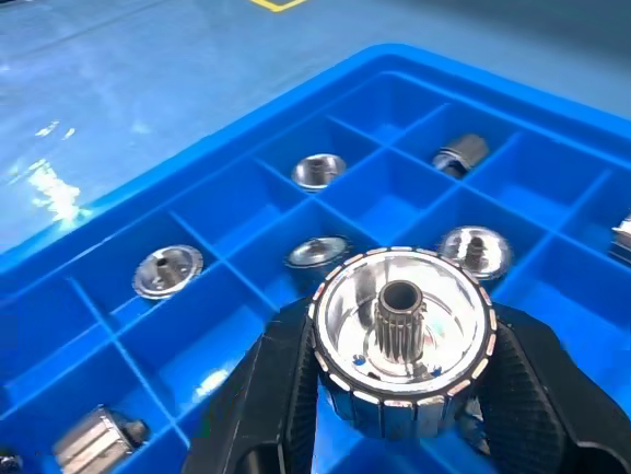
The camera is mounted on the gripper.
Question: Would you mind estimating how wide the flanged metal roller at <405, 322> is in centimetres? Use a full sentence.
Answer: From the image, the width of the flanged metal roller at <405, 322> is estimated at 3.4 centimetres.

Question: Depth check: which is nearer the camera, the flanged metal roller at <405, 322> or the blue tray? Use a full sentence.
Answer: Comparing how far the flanged metal roller at <405, 322> and the blue tray are from the camera, the nearer is the flanged metal roller.

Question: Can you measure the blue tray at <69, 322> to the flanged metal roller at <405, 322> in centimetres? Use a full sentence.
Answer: Measured point to point, the blue tray at <69, 322> and the flanged metal roller at <405, 322> are 18.0 centimetres apart.

